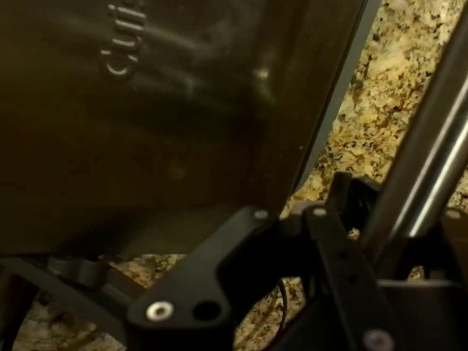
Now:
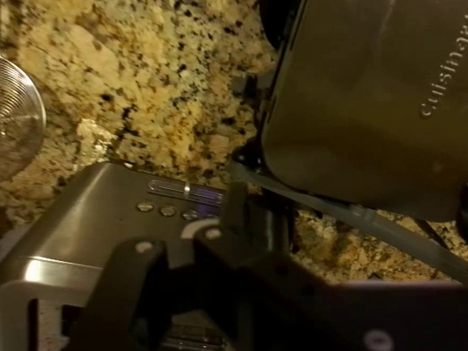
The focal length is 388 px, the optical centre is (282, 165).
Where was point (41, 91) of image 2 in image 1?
out of view
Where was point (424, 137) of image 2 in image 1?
[126, 115]
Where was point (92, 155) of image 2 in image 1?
out of view
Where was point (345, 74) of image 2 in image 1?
out of view
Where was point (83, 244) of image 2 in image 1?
out of view
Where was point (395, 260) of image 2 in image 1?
hidden
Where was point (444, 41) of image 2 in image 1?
out of view
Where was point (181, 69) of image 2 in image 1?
out of view
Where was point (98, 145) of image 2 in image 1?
out of view
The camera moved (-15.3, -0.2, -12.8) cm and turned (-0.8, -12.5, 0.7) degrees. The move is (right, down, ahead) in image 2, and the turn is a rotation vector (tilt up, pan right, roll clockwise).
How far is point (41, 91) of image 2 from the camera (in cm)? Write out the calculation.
In image 1: out of view, so can't triangulate
Estimated depth ≈ 44.0 cm
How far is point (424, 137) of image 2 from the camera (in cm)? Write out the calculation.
In image 1: (126, 115)
Lens distortion: small
Corrected for the turn = (126, 115) rotated by (0.8, 12.5, -0.7) degrees = (217, 114)
Shift in x = 217 − 424 = -207 px
Pixels from centre = 217 − 282 = -65 px
Depth = (focal length × move right − pixels from centre × move ahead) ÷ shift = (388 × (-15.3) − (-65) × (-12.8)) ÷ (-207) = (-5936.4 − 832) ÷ (-207) = -6768.4 ÷ (-207) = 32.7 cm
